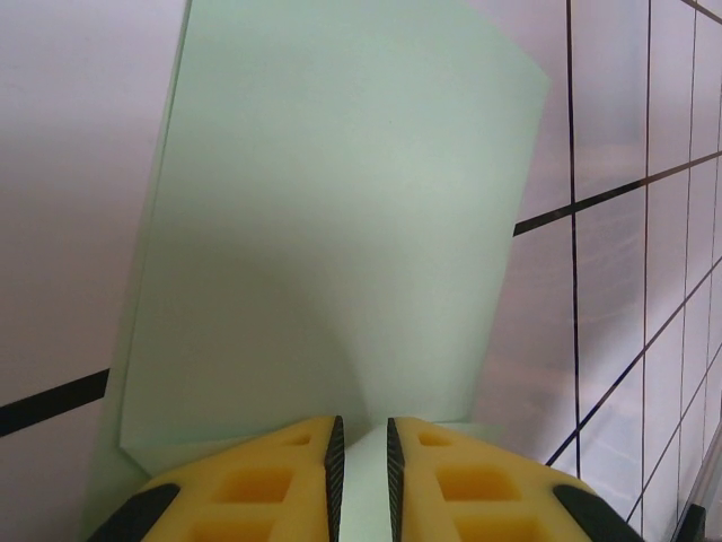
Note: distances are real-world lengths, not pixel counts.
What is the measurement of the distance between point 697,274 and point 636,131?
198 mm

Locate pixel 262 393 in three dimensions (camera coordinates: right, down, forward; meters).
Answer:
(-0.019, 0.023, 0.086)

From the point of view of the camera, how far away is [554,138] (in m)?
0.162

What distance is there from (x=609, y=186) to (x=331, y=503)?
19.1cm

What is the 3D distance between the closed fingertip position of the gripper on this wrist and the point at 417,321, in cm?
3.5

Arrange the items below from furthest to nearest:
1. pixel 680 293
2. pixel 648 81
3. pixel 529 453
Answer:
pixel 680 293
pixel 648 81
pixel 529 453

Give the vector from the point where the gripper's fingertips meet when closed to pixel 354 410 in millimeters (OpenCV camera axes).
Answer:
(-2, -3, 10)

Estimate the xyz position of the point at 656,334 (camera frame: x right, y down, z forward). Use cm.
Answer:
(19.0, 3.9, 28.2)

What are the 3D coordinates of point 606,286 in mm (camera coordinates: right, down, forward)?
(118, 6, 212)

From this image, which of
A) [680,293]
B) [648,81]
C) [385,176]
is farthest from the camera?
[680,293]

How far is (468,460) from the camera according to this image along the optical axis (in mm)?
70

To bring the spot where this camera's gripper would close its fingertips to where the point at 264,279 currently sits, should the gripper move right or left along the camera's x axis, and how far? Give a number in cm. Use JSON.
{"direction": "left", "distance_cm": 1.9}

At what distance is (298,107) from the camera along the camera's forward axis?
86 millimetres

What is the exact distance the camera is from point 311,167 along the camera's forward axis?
9.0 cm

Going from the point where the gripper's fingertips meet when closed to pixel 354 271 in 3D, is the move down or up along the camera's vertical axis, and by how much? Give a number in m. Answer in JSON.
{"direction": "up", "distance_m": 0.035}

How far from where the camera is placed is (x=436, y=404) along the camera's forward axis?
0.125 m

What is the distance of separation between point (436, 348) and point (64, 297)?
0.291 ft

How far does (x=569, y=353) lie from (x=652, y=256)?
4.81 inches

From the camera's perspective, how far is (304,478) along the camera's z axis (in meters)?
0.066

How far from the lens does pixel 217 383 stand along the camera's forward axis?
8.0 cm

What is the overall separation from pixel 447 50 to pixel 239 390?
3.84 inches

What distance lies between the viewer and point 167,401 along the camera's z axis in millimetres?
74

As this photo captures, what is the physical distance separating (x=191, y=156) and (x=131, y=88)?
0.013 meters

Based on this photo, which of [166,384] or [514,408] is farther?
[514,408]

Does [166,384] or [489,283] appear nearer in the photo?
[166,384]

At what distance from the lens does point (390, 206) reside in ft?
0.349

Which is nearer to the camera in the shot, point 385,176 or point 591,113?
point 385,176
